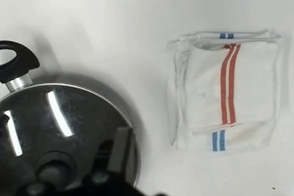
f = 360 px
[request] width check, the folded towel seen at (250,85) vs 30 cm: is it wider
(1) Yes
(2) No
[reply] 2
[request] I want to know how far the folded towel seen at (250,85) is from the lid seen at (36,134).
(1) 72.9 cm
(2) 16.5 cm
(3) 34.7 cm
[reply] 3
